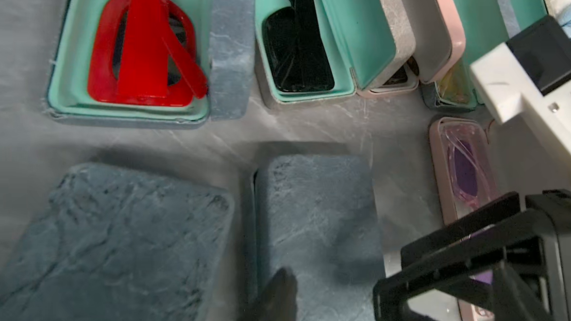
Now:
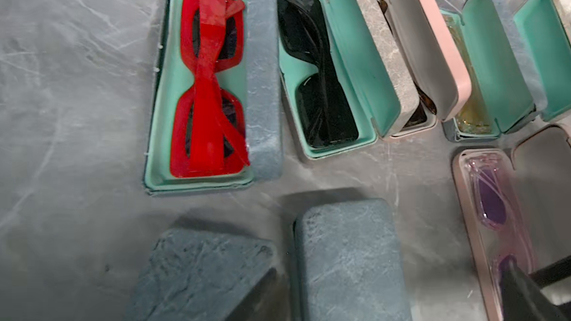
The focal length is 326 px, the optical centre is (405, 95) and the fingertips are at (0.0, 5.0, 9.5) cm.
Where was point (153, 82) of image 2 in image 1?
out of view
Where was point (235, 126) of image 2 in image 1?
[185, 46]
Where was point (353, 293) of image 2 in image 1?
[324, 258]
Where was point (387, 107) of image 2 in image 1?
[372, 55]
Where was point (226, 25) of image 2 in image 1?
out of view
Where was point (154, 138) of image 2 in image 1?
[66, 45]
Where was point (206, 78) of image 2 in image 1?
out of view
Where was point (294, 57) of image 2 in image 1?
out of view
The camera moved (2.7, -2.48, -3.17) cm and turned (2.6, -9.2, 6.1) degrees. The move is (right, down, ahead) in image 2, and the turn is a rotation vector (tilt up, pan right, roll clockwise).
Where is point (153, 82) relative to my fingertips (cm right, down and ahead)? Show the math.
Same point in image 1: out of view, so can't triangulate
Depth ≈ 22.4 cm
Right of the camera = (x − centre x) × depth / focal length = (153 − 405) × 22.4 / 326 = -17.3 cm
Down from the camera = (y − centre y) × depth / focal length = (82 − 95) × 22.4 / 326 = -0.9 cm
Offset = (right, down, depth) − fingertips = (-17.3, -0.9, 22.4) − (0.0, 5.0, 9.5) = (-17.3, -5.9, 12.9) cm
Is that point where the fingertips would close? no
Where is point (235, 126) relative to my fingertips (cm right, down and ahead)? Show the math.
Same point in image 1: (185, 46)
Lens distortion: small, but non-square pixels can throw off triangulation
Depth ≈ 23.4 cm
Right of the camera = (x − centre x) × depth / focal length = (235 − 405) × 23.4 / 326 = -12.2 cm
Down from the camera = (y − centre y) × depth / focal length = (126 − 95) × 23.4 / 326 = 2.2 cm
Offset = (right, down, depth) − fingertips = (-12.2, 2.2, 23.4) − (0.0, 5.0, 9.5) = (-12.2, -2.8, 13.9) cm
Is that point where the fingertips would close? no
